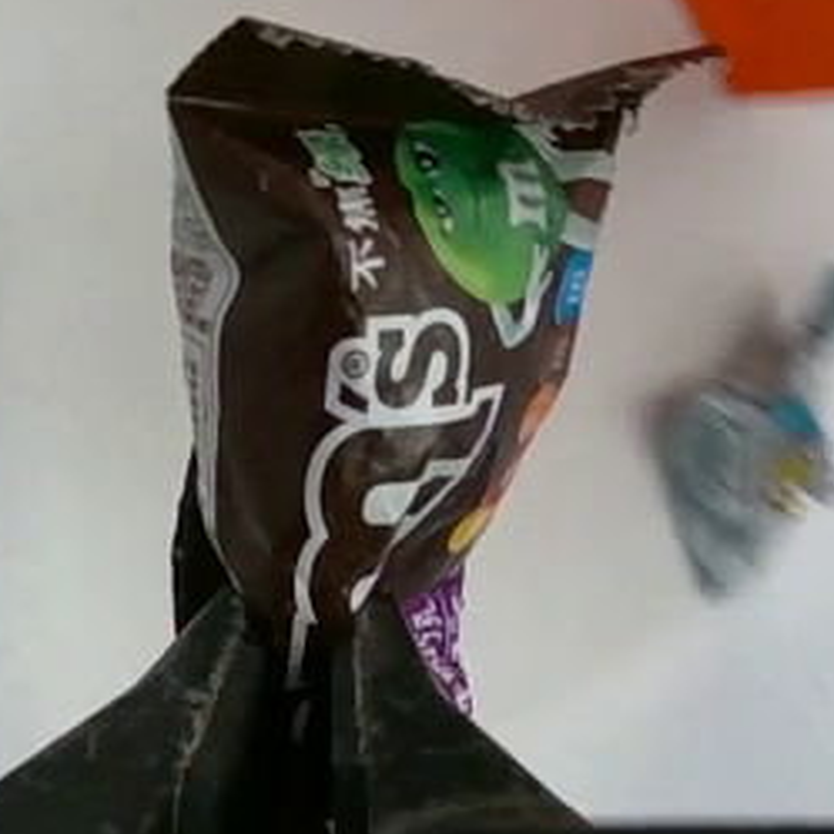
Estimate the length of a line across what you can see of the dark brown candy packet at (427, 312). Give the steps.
Real size ≈ 5.2 cm
Endpoints: (411, 594), (441, 79)
Size in the image = √((441 − 411)² + (594 − 79)²) = 516 px
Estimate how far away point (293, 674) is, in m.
0.130
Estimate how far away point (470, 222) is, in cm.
12.4
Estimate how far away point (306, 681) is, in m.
0.130
